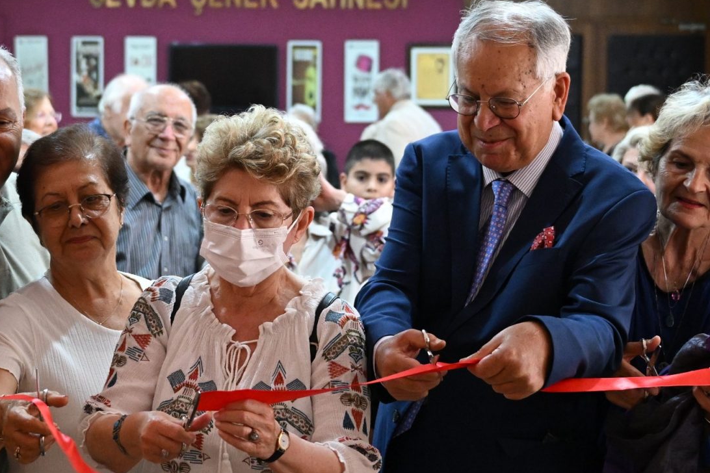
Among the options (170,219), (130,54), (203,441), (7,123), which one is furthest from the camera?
(130,54)

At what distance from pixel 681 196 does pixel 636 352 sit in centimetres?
34

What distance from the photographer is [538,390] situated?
7.97 feet

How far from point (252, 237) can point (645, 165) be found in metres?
0.98

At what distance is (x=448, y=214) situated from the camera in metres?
2.66

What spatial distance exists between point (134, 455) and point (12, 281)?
736 millimetres

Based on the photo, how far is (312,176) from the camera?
8.13ft

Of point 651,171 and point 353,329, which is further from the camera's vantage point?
point 651,171

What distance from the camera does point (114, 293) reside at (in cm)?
273

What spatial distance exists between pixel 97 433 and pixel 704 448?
1.15 meters

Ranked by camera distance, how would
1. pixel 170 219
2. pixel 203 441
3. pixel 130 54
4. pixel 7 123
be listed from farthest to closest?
1. pixel 130 54
2. pixel 170 219
3. pixel 7 123
4. pixel 203 441

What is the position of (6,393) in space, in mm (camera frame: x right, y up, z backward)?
(-635, -287, -2481)

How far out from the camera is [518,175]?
2.60 metres

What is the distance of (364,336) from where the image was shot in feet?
8.25

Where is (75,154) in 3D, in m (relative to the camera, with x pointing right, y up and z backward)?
(-0.54, 0.16, -2.62)

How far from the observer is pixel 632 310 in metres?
2.72

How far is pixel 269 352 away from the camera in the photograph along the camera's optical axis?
2.43 metres

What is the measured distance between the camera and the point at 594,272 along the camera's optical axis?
2.52 m

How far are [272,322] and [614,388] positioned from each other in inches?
23.9

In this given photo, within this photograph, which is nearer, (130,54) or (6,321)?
(6,321)

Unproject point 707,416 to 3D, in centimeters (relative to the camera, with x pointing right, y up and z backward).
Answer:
(65, -34, -268)

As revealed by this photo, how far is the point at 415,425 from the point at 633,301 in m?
0.46

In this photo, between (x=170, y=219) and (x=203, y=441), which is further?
(x=170, y=219)
